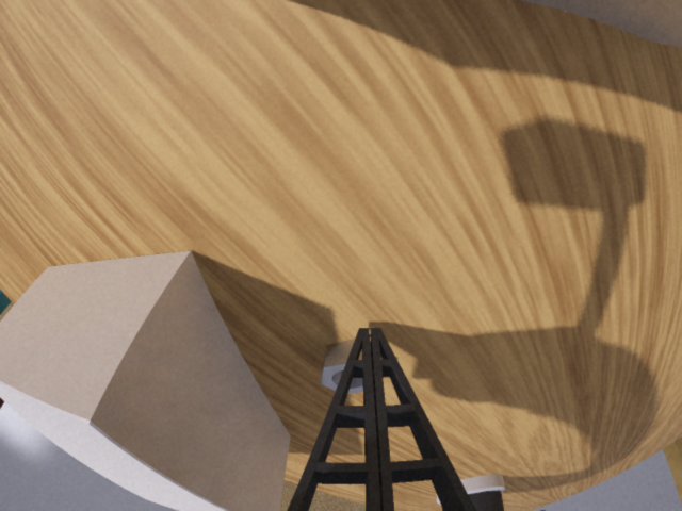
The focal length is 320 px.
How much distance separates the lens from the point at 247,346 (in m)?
0.153

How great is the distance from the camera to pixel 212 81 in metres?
0.083

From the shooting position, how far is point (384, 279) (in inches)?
4.87

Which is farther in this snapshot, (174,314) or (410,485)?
(410,485)

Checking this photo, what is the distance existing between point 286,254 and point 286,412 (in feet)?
0.427

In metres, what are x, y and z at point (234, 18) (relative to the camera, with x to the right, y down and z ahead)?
(-0.031, -0.069, 0.072)

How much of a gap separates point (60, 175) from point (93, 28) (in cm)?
6.7

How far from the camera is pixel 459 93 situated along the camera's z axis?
8.2 cm

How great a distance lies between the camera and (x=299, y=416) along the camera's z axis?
19.7 cm

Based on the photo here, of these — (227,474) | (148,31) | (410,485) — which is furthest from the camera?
(410,485)

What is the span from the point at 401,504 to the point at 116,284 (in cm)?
49.4

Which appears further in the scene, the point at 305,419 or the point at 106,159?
the point at 305,419

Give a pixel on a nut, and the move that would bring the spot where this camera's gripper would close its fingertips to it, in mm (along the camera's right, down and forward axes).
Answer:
(337, 363), offset (-14, 15, 3)

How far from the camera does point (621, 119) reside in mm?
77

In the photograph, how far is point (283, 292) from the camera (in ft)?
0.427

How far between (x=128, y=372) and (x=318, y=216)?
0.080m

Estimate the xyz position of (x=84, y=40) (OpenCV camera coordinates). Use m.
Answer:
(-0.092, -0.077, 0.070)

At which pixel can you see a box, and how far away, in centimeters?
(144, 383), 8.2 centimeters

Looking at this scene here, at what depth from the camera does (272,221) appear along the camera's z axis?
0.111 metres
